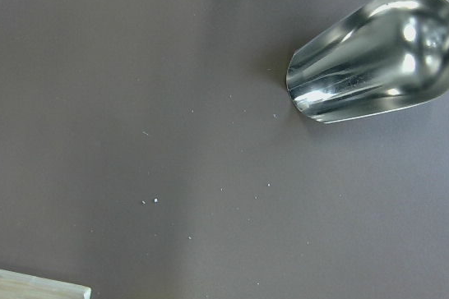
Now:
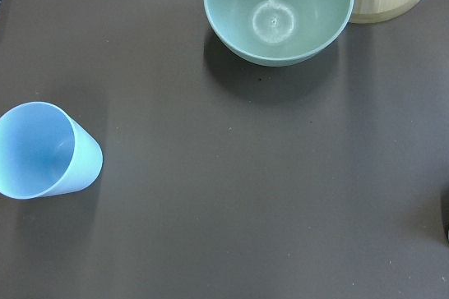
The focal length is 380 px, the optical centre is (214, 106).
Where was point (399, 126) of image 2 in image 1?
out of view
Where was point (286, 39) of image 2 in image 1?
out of view
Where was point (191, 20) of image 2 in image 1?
out of view
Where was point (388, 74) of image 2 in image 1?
out of view
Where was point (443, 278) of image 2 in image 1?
[274, 115]
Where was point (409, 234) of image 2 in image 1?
[254, 74]
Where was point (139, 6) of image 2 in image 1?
out of view
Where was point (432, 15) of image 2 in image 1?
out of view
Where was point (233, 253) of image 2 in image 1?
[85, 73]
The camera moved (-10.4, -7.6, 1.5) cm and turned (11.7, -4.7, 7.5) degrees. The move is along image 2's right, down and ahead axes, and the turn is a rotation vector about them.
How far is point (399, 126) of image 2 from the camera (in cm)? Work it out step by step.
Same point in image 1: out of view, so can't triangulate
Depth by eye ~ 35.6 cm
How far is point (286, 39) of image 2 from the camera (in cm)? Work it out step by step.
Same point in image 1: out of view, so can't triangulate
Depth by eye ~ 38.2 cm
